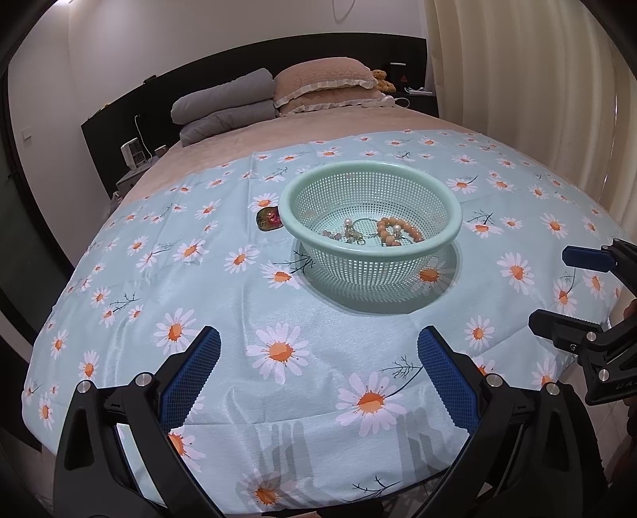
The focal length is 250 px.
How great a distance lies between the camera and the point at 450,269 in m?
0.263

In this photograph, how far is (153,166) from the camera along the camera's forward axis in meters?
0.980

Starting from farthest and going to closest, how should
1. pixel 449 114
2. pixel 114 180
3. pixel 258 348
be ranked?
pixel 114 180 → pixel 449 114 → pixel 258 348

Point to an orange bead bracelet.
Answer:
(398,233)

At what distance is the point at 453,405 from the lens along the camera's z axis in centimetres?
6.7

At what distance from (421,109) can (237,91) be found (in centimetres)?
130.0

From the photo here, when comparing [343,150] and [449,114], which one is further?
[449,114]

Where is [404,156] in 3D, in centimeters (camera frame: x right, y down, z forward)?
(20.7, -24.5, 52.4)

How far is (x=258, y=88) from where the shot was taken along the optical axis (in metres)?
1.129

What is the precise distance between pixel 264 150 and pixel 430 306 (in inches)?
26.69

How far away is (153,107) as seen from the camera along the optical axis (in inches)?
49.64

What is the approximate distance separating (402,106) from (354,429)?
1.541 m

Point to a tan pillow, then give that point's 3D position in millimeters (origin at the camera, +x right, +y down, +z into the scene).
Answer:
[323, 82], at (30, -1056, 1188)

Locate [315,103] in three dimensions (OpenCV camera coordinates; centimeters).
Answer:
(-1.5, -95.7, 128.5)

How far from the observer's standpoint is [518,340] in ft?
0.617

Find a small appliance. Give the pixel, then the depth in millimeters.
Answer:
[133, 154], 1253 millimeters

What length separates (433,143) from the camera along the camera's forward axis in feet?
1.933

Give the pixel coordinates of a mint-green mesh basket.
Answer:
[446,199]

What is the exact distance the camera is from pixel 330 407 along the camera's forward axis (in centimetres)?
18.6

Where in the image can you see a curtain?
[518,80]

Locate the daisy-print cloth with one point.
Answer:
(199,303)

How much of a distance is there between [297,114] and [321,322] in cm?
136.4
